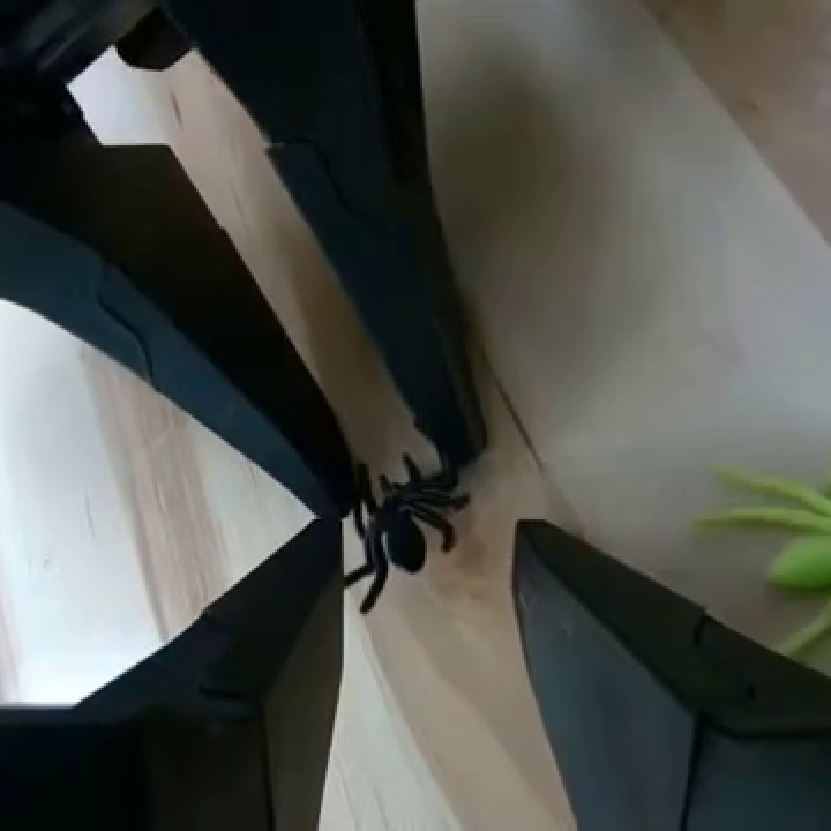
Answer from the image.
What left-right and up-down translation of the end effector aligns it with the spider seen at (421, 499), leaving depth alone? Left: 0.1 in, up: 0.2 in.
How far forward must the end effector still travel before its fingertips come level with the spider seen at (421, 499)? Approximately 0.3 in.
